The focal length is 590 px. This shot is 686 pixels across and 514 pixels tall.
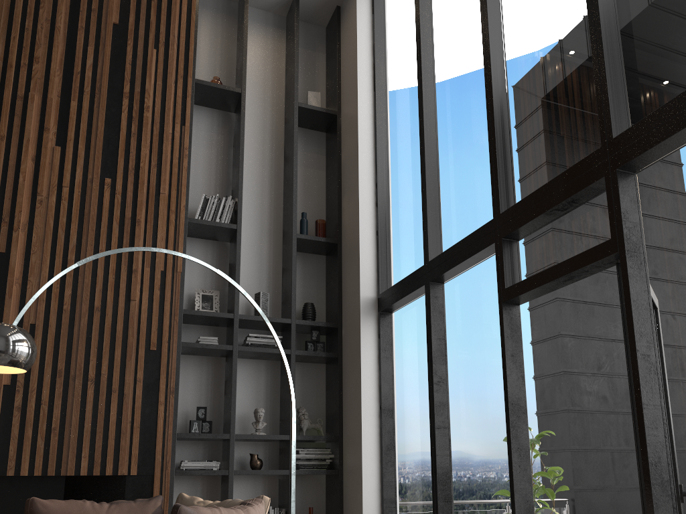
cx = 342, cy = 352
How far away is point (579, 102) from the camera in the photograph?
10.1ft

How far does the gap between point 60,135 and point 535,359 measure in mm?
5329

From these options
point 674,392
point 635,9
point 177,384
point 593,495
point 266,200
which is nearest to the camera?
point 674,392

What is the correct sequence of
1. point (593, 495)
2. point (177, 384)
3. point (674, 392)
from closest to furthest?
1. point (674, 392)
2. point (177, 384)
3. point (593, 495)

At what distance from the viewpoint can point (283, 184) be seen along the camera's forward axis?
19.0ft

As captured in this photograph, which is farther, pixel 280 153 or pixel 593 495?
pixel 593 495

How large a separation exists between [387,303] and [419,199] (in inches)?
34.5

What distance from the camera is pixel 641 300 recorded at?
2.57m

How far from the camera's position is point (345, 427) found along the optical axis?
5129 mm

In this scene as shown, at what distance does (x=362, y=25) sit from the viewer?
5587 millimetres

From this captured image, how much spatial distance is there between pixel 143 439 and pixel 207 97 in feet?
10.7

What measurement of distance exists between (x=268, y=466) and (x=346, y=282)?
179 centimetres

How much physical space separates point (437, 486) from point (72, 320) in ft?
9.63

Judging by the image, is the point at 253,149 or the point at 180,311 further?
the point at 253,149

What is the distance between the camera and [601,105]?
110 inches

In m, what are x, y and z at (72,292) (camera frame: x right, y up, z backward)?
(-2.05, 0.46, -4.44)

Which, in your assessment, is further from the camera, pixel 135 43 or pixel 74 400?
pixel 135 43

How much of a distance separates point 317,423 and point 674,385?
10.9 feet

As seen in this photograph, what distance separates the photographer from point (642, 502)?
251cm

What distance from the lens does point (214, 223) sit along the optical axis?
511 centimetres

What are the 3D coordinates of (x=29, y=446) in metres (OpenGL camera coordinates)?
(-2.20, -0.66, -4.11)

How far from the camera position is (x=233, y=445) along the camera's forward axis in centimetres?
480

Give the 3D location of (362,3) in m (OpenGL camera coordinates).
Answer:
(0.19, 3.36, -5.64)
